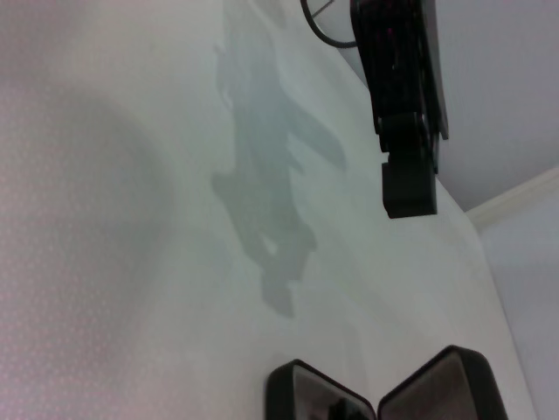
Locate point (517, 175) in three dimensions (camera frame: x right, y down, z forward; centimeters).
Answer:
(30.5, -4.8, 70.2)

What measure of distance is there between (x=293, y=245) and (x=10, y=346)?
0.186 metres

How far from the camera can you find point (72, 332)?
0.582 feet

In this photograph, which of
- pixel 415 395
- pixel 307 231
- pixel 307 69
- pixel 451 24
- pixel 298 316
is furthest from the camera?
pixel 451 24

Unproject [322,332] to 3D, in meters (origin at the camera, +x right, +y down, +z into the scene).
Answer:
(0.021, 0.069, 0.300)

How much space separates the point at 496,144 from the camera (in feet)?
2.213

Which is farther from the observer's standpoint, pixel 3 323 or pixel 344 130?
pixel 344 130

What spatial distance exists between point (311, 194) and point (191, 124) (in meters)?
0.115

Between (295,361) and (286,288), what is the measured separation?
0.057 meters

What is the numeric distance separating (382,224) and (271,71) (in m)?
0.161

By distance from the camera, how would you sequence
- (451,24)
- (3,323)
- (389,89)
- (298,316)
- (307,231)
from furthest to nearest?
(451,24), (307,231), (298,316), (389,89), (3,323)

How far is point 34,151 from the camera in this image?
0.658 feet

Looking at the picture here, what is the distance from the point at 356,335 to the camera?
33.1 cm

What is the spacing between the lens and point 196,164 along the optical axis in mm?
281

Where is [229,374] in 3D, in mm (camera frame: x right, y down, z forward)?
(-24, 69, 226)

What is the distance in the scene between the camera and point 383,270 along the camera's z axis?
414 millimetres

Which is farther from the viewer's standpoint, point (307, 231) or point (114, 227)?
point (307, 231)

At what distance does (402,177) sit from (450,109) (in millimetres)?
474

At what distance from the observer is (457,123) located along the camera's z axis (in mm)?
659

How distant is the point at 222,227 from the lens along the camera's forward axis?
0.272 meters

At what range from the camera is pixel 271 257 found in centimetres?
29.5

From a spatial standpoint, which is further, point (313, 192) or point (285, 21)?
point (285, 21)

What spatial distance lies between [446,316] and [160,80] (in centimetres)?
32.8
